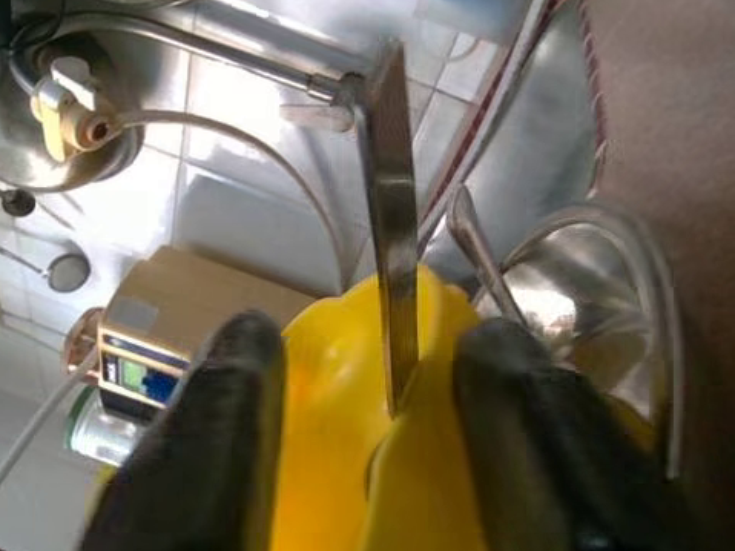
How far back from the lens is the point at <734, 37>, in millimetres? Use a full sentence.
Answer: In camera coordinates, the point at <734, 37> has a depth of 166 millimetres.
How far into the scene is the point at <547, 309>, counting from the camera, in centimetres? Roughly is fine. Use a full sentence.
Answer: The point at <547, 309> lies at roughly 19 centimetres from the camera.
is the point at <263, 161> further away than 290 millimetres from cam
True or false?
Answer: true
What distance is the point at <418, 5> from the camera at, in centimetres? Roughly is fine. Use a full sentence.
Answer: The z-distance from the camera to the point at <418, 5> is 50 centimetres.
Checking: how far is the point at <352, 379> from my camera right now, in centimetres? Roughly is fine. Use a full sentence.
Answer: In this image, the depth of the point at <352, 379> is roughly 20 centimetres.
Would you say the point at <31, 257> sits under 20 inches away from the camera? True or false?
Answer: false
